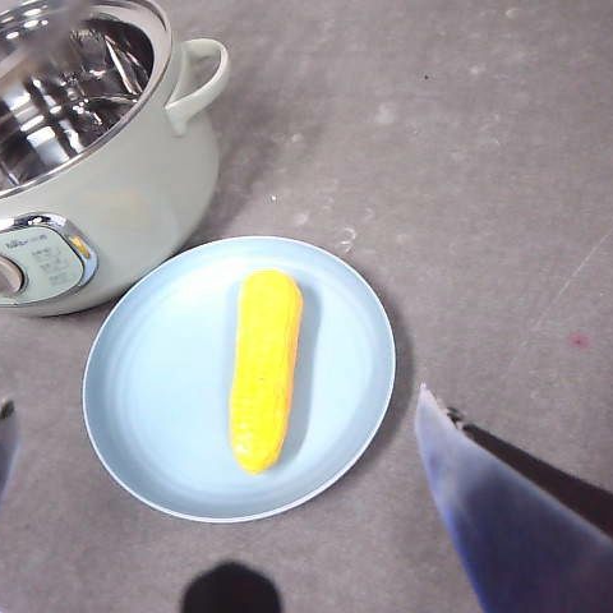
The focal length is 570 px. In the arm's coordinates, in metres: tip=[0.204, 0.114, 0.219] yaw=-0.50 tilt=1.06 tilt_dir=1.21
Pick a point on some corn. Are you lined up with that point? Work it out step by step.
Corn: at (266, 368)
Spot straight below the gripper: (310, 607)
Gap right in the image ≈ -0.011 m
Gap up in the image ≈ 0.117 m
Image right, in the arm's axes = (cos(yaw), sin(yaw)) = (cos(-0.50), sin(-0.50)) = (0.878, -0.479)
Image up, in the arm's axes = (-sin(yaw), cos(yaw)) = (0.479, 0.878)
Move = gap right · image right + gap up · image up = -0.011 · (0.878, -0.479) + 0.117 · (0.479, 0.878) = (0.046, 0.108) m
New position = tip + move = (0.204, 0.114) + (0.046, 0.108) = (0.250, 0.222) m
Length of the move = √(0.046² + 0.108²) = 0.117 m
Lined up (within 0.02 m)? 0.117 ≥ 0.02, so no
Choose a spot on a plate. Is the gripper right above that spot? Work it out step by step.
Plate: at (162, 385)
Spot straight below the gripper: (310, 607)
Gap right in the image ≈ -0.086 m
Gap up in the image ≈ 0.135 m
Image right, in the arm's axes = (cos(yaw), sin(yaw)) = (cos(-0.50), sin(-0.50)) = (0.878, -0.479)
Image up, in the arm's axes = (-sin(yaw), cos(yaw)) = (0.479, 0.878)
Move = gap right · image right + gap up · image up = -0.086 · (0.878, -0.479) + 0.135 · (0.479, 0.878) = (-0.011, 0.160) m
New position = tip + move = (0.204, 0.114) + (-0.011, 0.160) = (0.193, 0.274) m
Length of the move = √((-0.011)² + 0.160²) = 0.160 m
Lined up (within 0.02 m)? 0.160 ≥ 0.02, so no
